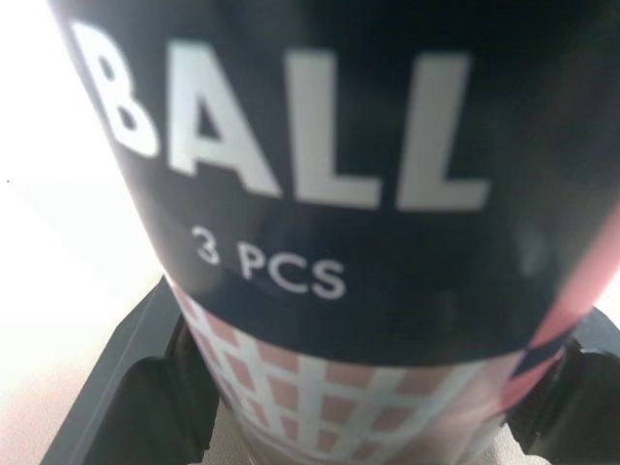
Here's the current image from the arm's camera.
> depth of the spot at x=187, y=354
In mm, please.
In camera coordinates, the spot at x=187, y=354 has a depth of 61 mm.
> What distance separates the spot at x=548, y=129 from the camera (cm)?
The spot at x=548, y=129 has a depth from the camera of 3.2 cm.
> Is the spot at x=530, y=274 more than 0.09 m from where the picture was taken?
Nope
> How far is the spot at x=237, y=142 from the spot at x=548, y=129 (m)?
The actual distance between the spot at x=237, y=142 and the spot at x=548, y=129 is close to 0.027 m.
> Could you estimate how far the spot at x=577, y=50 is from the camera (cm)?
From the lens, the spot at x=577, y=50 is about 3.0 cm away.
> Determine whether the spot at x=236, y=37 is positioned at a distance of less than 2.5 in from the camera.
Yep
